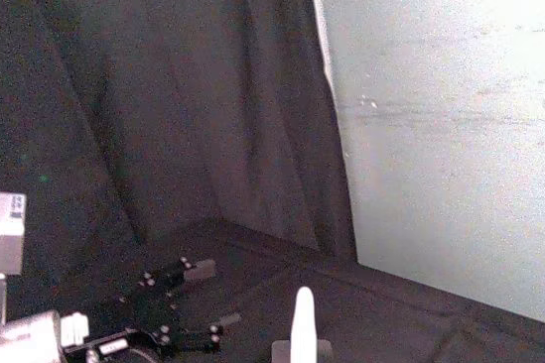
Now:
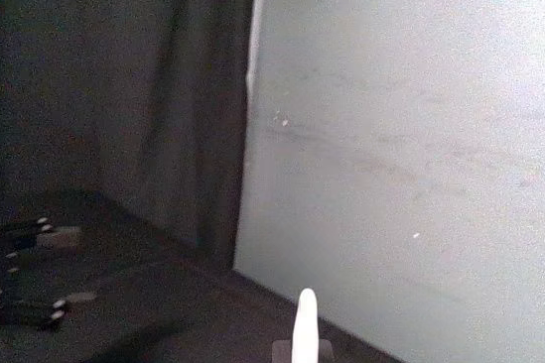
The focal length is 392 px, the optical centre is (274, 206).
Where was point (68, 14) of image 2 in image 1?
[158, 71]
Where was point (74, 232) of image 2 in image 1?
[209, 264]
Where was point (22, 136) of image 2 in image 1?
[148, 185]
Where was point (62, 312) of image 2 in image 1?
[218, 336]
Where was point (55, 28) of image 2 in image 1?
[150, 87]
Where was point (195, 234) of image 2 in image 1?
[312, 234]
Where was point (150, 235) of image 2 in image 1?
[272, 246]
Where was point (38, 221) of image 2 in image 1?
[181, 261]
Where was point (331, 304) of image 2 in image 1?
[464, 279]
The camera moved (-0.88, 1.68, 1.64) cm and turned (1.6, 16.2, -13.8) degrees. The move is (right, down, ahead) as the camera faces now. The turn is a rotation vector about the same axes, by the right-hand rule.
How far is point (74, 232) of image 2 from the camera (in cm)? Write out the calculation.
In image 1: (209, 264)
Lens distortion: small
Without the rotation = (209, 264) rotated by (-1.6, -16.2, 13.8) degrees = (71, 248)
Shift in y = 248 - 232 = 16 px
Pixels from centre = 248 - 206 = 42 px
Depth = (focal length · move down - pixels from centre · move ahead) / shift = (392 · 1.68 - 42 · 1.64) / 16 = (658.56 - 68.88) / 16 = 589.68 / 16 = 36.9 cm
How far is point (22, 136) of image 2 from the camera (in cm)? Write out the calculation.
In image 1: (148, 185)
Lens distortion: small
Without the rotation = (148, 185) rotated by (-1.6, -16.2, 13.8) degrees = (20, 145)
Shift in y = 145 - 136 = 9 px, too small to triangulate
Depth by eye ≈ 68.9 cm
